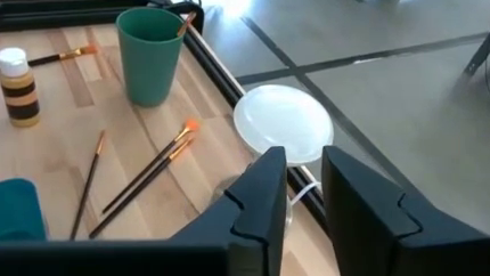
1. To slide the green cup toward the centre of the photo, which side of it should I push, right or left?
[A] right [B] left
B
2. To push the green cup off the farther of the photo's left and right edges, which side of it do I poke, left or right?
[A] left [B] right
A
